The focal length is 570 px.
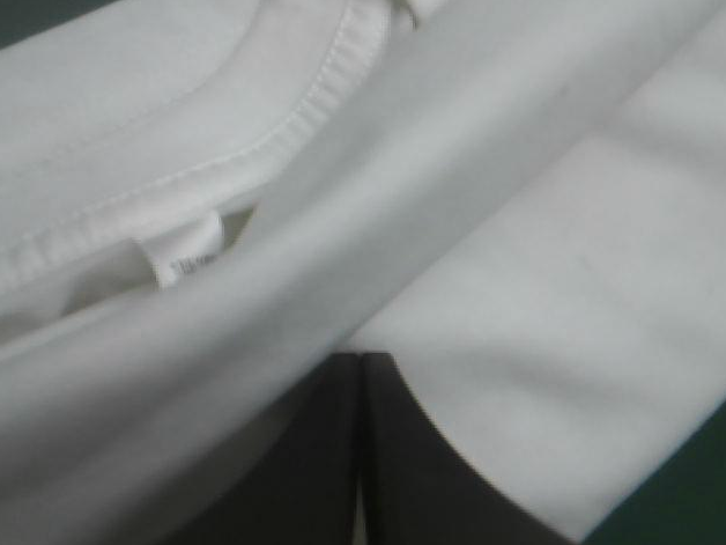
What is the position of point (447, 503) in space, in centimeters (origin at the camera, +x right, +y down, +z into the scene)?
(1.0, 2.7, 6.9)

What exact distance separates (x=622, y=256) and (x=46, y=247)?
0.442ft

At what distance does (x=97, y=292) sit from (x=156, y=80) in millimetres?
44

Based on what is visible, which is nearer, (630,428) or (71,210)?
(71,210)

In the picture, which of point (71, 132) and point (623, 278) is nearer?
point (71, 132)

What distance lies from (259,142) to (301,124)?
10 mm

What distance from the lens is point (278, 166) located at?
0.391ft

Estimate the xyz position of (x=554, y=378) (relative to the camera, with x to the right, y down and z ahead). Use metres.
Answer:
(0.046, 0.025, 0.140)

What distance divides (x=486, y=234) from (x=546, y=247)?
17 millimetres

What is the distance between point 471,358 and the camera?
0.134 m

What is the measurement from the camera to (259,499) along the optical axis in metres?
0.070

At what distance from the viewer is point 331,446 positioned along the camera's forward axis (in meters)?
0.083

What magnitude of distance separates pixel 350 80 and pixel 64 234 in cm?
6.6

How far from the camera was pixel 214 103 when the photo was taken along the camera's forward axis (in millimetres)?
117

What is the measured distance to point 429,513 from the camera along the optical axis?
6.7 centimetres

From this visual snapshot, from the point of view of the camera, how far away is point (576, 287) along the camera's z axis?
14.7cm

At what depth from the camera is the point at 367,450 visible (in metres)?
0.098

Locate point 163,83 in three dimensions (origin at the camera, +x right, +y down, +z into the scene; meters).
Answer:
(-0.041, -0.038, 0.115)

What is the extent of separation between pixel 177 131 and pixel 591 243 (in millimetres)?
106

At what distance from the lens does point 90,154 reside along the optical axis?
11.0 centimetres
